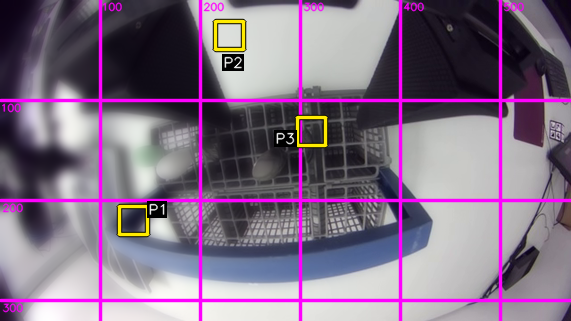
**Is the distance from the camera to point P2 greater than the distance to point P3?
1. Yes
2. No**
1.

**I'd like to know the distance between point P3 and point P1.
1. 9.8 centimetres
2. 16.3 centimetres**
2.

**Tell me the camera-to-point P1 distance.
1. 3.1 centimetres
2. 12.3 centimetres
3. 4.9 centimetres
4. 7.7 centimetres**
2.

